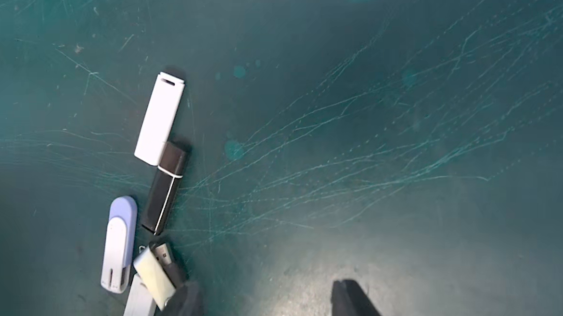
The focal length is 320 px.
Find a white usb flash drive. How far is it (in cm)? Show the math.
Pixel: (168, 86)
Edge pixels: (145, 161), (172, 75)
Span in pixels = √((172 − 145)² + (161 − 75)²) = 90 px
Physical span ≈ 5.8 cm
Depth = focal length × physical span / span in pixels = 320 × 5.8 / 90 = 20.6 cm
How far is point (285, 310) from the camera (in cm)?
19.0
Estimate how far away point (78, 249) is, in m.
0.242
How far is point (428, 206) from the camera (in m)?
0.170
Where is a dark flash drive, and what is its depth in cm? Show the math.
Pixel: (168, 176)
Edge pixels: (149, 230), (178, 146)
Span in pixels = √((178 − 149)² + (230 − 146)²) = 89 px
Physical span ≈ 5.6 cm
Depth = focal length × physical span / span in pixels = 320 × 5.6 / 89 = 20.1 cm
